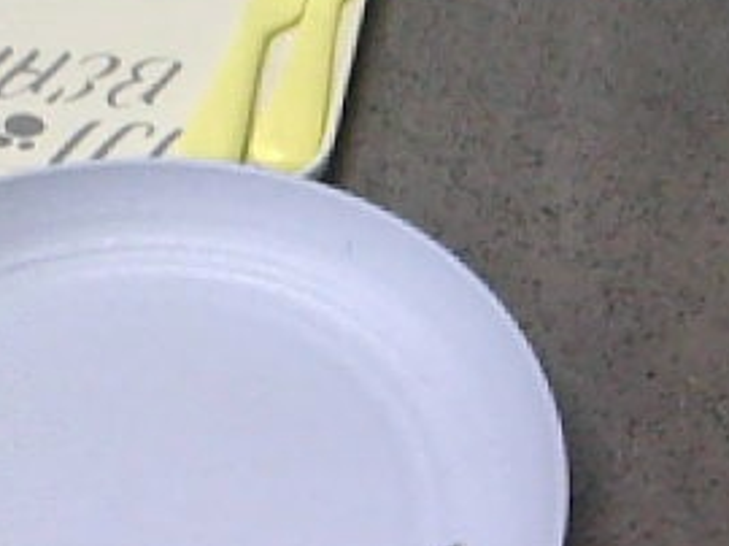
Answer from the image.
Query: Which has the larger distance to the camera, the spot at (522,187) or the spot at (384,312)?
Result: spot at (522,187)
Query: what is distance of the spot at (257,17) to the camera
Use cm. A rough figure will do. Leave out the unit.
Result: 50
Query: the spot at (579,112) vs the spot at (190,163), which is further away
Result: spot at (579,112)
Query: Tell me the distance from the viewpoint to the spot at (403,90). Use cm. A rough figure will do. Leave out the unit.
Result: 48
